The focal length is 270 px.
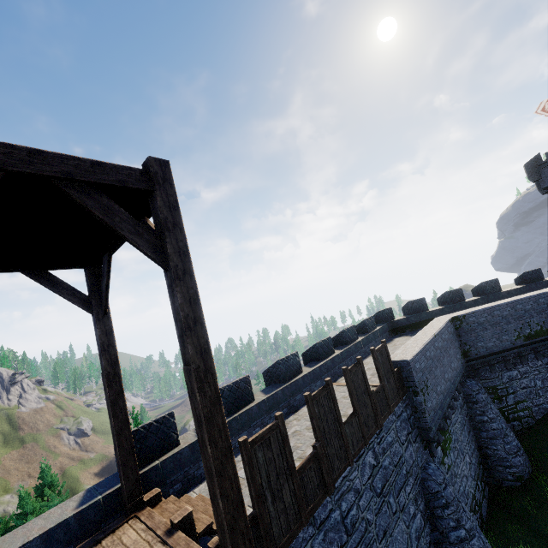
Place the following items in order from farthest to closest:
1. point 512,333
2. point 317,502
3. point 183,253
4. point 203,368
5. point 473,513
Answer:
point 512,333 > point 473,513 > point 317,502 > point 183,253 > point 203,368

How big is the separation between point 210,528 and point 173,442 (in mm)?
2803

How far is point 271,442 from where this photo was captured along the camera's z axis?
5.54 m

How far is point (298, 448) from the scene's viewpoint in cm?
812

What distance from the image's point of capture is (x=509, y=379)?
16.5 m

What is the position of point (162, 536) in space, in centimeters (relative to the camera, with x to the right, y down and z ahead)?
(-202, 475, 496)

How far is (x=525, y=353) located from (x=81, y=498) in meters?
21.8

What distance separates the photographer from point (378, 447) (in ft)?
27.1

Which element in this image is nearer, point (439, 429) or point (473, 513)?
point (439, 429)

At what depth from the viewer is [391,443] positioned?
8875 mm

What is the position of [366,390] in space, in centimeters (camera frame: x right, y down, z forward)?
(290, 363, 856)

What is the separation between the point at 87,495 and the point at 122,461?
1599 millimetres

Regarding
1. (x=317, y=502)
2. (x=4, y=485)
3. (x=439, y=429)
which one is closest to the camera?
(x=317, y=502)

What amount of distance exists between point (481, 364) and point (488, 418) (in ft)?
9.91

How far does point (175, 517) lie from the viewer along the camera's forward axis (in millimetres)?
5156

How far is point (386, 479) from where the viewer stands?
813cm

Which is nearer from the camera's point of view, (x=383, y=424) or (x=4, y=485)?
(x=383, y=424)

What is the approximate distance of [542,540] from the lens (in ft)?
36.9

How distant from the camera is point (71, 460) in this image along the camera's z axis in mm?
71250

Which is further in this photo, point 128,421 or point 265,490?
point 128,421

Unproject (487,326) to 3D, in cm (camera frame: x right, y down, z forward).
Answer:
(1273, 314, 1633)

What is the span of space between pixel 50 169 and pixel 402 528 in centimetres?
1182

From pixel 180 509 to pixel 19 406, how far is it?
106979mm
